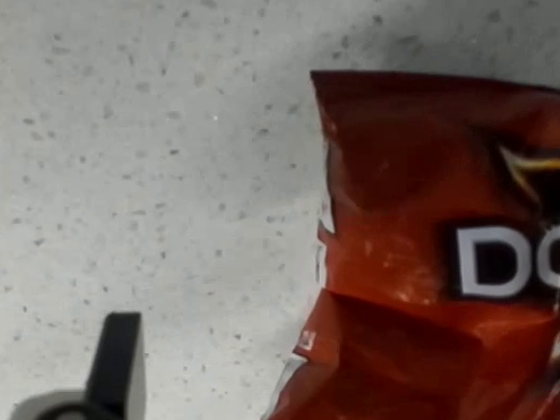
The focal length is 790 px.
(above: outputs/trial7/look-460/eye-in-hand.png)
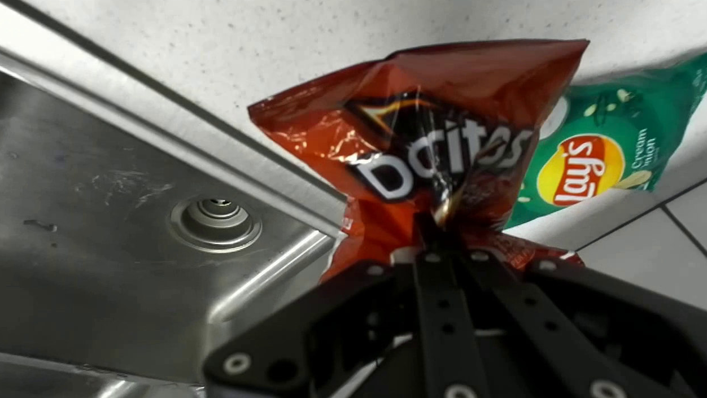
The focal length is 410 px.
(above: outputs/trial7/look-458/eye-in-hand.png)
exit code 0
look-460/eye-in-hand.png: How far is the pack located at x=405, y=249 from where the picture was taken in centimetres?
19 cm.

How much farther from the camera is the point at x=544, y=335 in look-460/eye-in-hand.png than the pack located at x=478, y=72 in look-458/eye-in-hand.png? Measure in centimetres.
7 cm.

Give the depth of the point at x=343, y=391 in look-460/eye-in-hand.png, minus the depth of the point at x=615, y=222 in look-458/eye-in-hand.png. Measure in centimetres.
-24 cm.

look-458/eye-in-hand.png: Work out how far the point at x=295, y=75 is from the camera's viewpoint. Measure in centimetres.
26 cm.

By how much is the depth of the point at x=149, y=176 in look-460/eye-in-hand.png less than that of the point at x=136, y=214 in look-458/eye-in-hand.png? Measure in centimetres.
29 cm.

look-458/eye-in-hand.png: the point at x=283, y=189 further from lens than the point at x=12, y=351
No.

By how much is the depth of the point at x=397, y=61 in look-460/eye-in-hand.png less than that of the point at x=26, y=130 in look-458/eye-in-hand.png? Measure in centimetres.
20 cm.

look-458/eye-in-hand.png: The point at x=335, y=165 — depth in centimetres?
14 cm.

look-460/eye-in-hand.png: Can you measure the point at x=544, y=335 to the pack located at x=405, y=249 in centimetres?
4 cm.

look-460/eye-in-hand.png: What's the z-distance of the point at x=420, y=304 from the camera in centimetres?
20 cm.

